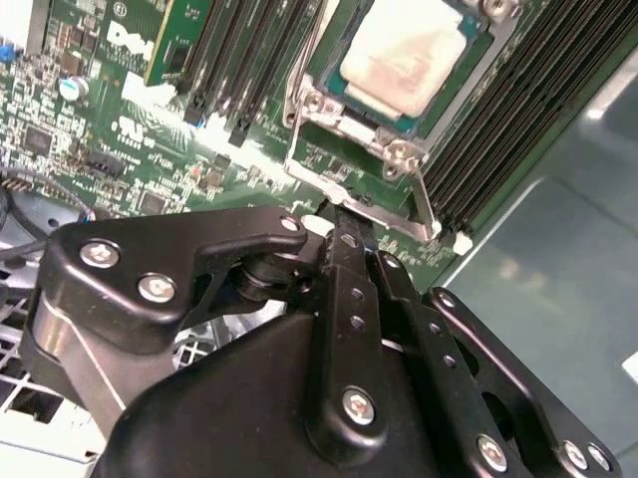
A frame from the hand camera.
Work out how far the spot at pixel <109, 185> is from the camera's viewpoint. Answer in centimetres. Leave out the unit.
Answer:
20.0
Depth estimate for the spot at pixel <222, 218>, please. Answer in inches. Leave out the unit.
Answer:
4.0
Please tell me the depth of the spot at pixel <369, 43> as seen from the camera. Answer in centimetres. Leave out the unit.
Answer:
16.2
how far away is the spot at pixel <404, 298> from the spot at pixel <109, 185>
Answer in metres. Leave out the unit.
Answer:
0.164
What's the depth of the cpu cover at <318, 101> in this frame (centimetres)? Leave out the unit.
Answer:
17.3
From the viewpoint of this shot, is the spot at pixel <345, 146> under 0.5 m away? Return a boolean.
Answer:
True
